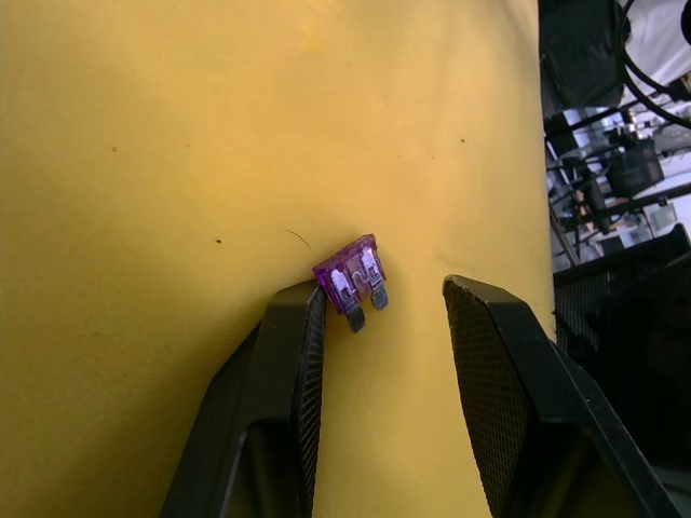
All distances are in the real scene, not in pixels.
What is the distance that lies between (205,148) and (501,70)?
0.728 feet

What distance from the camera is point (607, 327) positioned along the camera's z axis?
0.957 ft

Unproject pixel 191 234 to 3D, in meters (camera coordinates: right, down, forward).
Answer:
(-0.027, -0.004, 0.074)

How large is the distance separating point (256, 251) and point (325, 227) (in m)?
0.021

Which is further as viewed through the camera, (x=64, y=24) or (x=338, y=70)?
(x=338, y=70)

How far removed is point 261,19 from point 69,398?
9.1cm

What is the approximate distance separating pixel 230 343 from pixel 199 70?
0.054m

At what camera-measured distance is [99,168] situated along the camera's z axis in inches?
2.59

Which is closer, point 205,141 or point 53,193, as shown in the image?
point 53,193

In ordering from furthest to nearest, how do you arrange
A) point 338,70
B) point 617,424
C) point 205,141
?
point 338,70, point 205,141, point 617,424

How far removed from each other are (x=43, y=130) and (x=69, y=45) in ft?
0.054

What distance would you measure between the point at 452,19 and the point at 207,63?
6.54 inches

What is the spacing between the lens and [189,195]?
0.076 metres

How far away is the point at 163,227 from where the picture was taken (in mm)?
71

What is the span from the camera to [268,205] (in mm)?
88

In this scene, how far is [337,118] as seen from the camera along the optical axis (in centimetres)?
11.3

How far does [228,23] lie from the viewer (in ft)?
0.310

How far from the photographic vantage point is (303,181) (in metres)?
0.098

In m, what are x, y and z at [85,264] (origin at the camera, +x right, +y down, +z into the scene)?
(-0.038, 0.001, 0.061)

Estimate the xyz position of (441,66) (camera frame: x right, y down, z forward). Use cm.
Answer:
(4.0, -8.0, 17.8)

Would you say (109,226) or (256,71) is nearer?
(109,226)

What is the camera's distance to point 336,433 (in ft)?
0.268

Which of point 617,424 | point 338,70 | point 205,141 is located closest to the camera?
point 617,424
